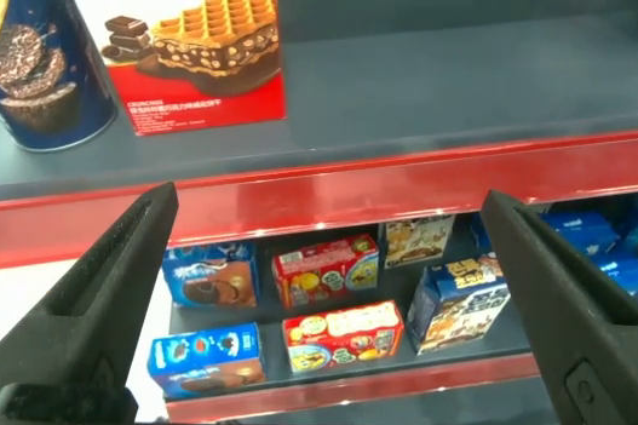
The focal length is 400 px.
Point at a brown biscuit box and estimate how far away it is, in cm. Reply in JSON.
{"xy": [189, 50], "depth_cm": 19.7}
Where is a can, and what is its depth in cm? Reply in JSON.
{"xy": [13, 41], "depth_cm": 18.6}
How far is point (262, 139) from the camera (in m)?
0.223
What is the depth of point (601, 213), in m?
0.502
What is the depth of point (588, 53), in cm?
28.0
